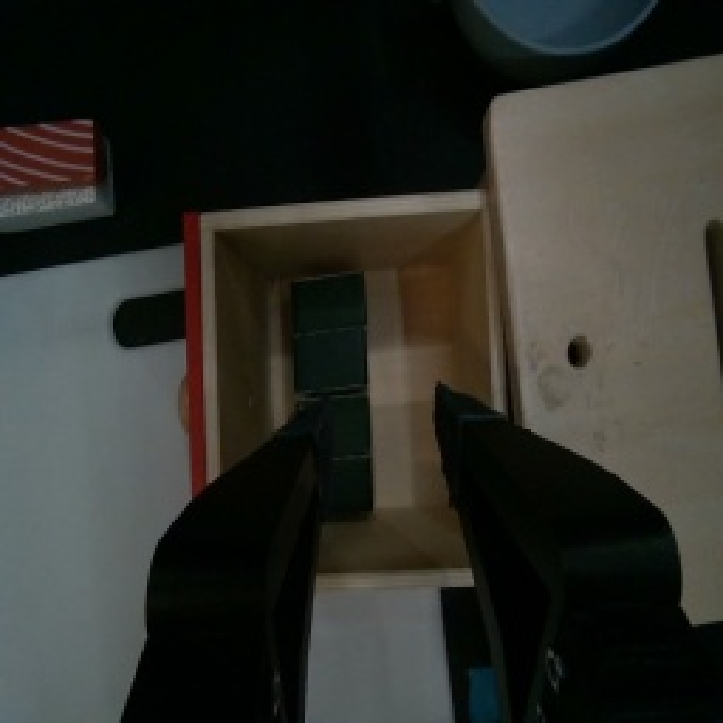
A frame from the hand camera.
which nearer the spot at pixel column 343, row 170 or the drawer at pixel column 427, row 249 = the drawer at pixel column 427, row 249
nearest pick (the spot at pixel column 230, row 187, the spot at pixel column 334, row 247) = the spot at pixel column 334, row 247
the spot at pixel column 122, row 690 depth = 25.3 cm
